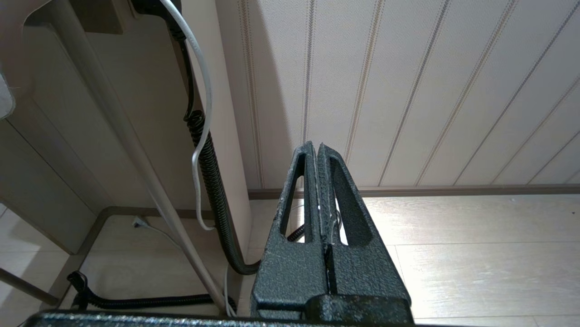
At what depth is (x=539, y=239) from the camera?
94.5 centimetres

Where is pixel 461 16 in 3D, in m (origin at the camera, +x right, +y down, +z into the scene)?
(0.325, -0.280, 0.548)

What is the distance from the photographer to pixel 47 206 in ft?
2.81

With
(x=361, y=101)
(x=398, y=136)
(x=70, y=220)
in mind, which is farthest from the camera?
(x=70, y=220)

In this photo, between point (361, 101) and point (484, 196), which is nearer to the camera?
point (361, 101)

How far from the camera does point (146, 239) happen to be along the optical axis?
1029 mm

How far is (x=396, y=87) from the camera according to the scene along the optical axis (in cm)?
68.9

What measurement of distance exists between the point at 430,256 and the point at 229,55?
31.77 inches

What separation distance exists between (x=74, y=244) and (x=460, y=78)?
1.25 m

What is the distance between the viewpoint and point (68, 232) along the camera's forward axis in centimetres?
94.5

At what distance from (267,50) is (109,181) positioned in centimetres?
67.0

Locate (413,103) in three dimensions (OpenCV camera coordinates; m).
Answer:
(0.306, -0.150, 0.728)

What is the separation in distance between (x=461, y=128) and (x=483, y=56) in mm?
229

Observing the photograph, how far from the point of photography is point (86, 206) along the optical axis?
39.24 inches

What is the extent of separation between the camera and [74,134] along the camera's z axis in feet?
2.41

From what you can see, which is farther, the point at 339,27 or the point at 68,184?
the point at 68,184

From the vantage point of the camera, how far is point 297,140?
0.84 metres

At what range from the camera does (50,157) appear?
805 millimetres

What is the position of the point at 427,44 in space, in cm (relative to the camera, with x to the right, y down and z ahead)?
(28.2, -24.6, 60.0)

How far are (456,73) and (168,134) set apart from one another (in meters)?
0.69

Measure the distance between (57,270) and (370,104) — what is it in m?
1.09

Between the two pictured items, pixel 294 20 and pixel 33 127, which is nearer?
pixel 294 20

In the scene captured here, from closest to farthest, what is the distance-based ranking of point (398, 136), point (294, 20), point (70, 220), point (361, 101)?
point (294, 20), point (361, 101), point (398, 136), point (70, 220)
